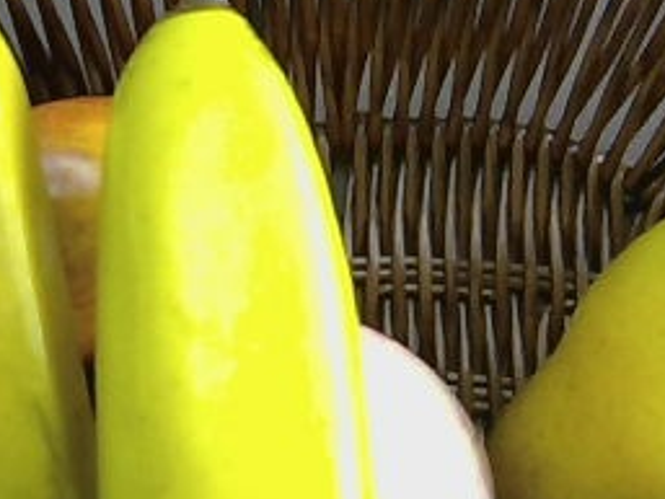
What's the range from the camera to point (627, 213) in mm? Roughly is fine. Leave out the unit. 273
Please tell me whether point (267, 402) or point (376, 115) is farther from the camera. point (376, 115)
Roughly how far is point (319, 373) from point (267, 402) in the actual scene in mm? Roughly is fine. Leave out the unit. 9
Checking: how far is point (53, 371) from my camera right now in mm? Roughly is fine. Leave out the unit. 178
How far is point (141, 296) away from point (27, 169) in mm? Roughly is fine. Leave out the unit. 37
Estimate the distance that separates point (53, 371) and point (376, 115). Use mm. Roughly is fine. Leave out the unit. 112
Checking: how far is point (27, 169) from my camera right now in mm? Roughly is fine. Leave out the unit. 189
